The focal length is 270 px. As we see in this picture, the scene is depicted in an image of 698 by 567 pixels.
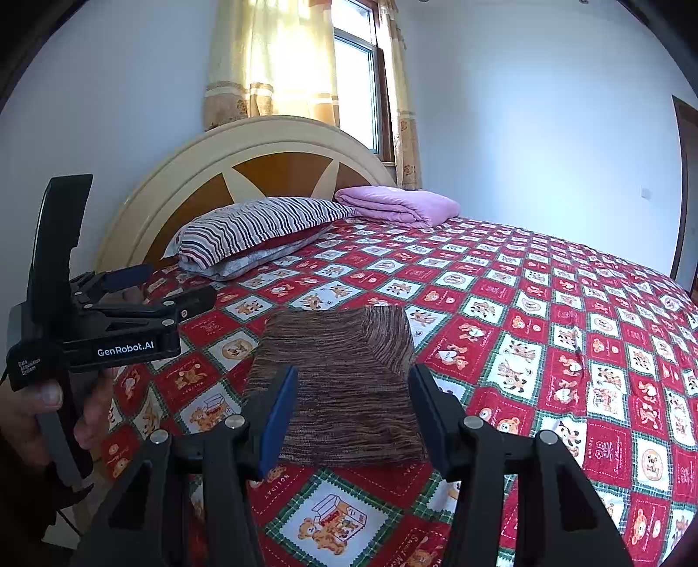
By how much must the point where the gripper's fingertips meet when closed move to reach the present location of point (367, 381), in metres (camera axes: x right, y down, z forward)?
(0.018, 0.056, 0.163)

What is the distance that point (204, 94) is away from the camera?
71.2cm

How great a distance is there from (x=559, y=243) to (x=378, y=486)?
131.4cm

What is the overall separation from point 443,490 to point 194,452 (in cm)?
22.1

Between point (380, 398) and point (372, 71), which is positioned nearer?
point (380, 398)

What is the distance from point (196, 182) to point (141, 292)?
46.8cm

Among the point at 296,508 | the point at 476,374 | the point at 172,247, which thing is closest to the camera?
the point at 296,508

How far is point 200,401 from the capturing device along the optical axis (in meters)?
0.287

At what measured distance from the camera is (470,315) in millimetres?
464

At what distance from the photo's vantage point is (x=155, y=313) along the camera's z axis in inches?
4.78

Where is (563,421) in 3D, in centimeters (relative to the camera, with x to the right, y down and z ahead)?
(26.2, 14.9, 22.6)

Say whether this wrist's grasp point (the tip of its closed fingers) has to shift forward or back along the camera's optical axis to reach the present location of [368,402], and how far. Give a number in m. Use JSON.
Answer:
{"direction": "forward", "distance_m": 0.139}

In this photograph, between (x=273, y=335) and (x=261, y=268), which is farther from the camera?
(x=261, y=268)

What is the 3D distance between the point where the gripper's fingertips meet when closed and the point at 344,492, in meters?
0.159

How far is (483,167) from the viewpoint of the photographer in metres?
1.820

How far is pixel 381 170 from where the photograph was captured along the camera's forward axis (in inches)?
62.16

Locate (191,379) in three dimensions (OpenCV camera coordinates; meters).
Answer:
(-0.230, 0.115, 0.324)

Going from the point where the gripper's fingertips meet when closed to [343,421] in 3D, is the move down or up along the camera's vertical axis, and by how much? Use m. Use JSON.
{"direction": "down", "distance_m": 0.086}

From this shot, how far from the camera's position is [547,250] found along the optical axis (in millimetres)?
844

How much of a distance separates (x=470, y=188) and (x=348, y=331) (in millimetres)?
2128

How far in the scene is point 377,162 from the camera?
1.536 meters

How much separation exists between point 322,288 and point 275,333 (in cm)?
22.4

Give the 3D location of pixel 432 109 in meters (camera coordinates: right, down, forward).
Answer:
(0.710, -1.681, 1.840)

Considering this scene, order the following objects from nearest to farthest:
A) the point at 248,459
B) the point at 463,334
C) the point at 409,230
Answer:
the point at 248,459 → the point at 463,334 → the point at 409,230

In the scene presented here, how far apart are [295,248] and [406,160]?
4.203 feet

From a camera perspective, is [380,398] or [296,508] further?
[380,398]

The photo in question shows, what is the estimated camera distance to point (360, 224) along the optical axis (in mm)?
1197
